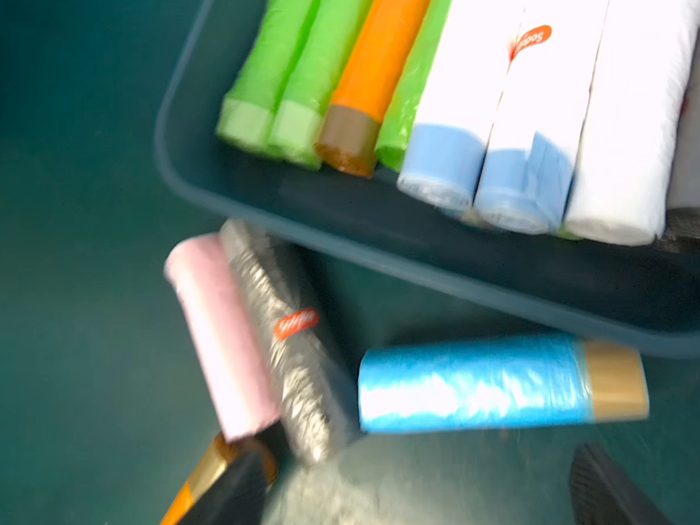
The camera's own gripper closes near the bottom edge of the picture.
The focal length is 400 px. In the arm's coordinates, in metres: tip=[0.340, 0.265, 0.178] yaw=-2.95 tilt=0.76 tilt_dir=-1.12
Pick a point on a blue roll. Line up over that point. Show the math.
Blue roll: pixel (473, 383)
Going straight down, the gripper lands at: (464, 421)
Error right in the picture ≈ 0.006 m
Error up in the picture ≈ 0.018 m
Picture right, in the arm's axes = (cos(yaw), sin(yaw)) = (cos(-2.95), sin(-2.95)) = (-0.982, -0.190)
Picture up, in the arm's axes = (-sin(yaw), cos(yaw)) = (0.190, -0.982)
Move = error right × picture right + error up × picture up = 0.006 × (-0.982, -0.190) + 0.018 × (0.190, -0.982) = (-0.002, -0.019) m
Goal = tip + move = (0.340, 0.265) + (-0.002, -0.019) = (0.338, 0.246) m
Length of the move = √((-0.002)² + (-0.019)²) = 0.019 m
Lined up to begin with (within 0.02 m)? 0.019 < 0.02, so yes
